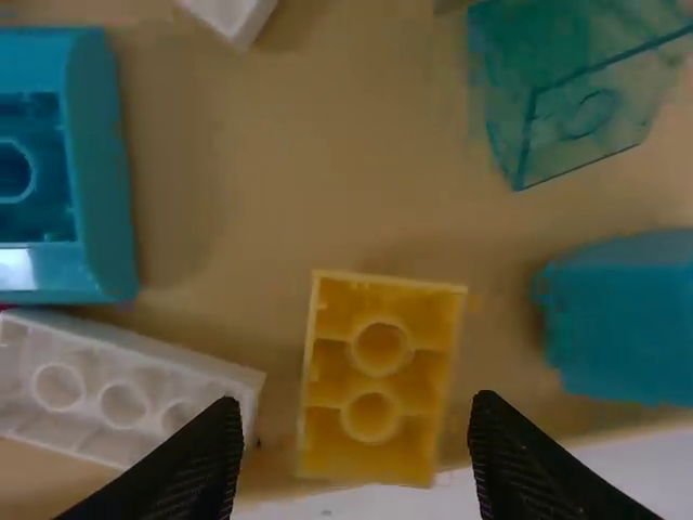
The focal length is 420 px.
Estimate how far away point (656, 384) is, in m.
0.088
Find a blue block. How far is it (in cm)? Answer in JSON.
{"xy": [104, 183], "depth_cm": 9.5}
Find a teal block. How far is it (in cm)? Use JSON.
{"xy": [628, 320], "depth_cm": 8.8}
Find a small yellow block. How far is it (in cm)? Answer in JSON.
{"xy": [375, 406], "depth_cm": 8.9}
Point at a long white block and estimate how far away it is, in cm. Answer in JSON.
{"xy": [119, 404], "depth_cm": 10.9}
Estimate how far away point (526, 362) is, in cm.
11.6
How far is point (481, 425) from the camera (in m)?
0.088
